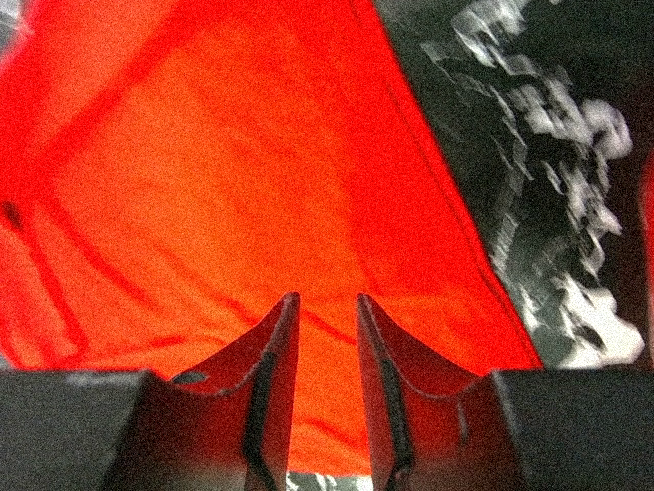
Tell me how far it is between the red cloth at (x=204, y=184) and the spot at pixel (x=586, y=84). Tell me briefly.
Estimated: 19.4 centimetres.
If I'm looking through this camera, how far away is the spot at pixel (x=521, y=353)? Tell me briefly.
Its depth is about 17.8 centimetres.
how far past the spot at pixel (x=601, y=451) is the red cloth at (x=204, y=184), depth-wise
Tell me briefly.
Around 21.0 centimetres, I think.
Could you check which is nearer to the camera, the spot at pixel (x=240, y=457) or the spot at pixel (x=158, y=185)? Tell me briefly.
Pretty sure it's the spot at pixel (x=240, y=457).
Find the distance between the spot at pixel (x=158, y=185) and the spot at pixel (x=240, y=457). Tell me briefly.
Close to 23.5 centimetres.
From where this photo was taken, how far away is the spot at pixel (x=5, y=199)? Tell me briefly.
Estimated at 35.1 centimetres.
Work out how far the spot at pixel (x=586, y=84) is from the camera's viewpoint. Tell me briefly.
Its depth is about 13.5 centimetres.
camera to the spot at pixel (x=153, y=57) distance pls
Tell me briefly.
Roughly 22.2 centimetres.
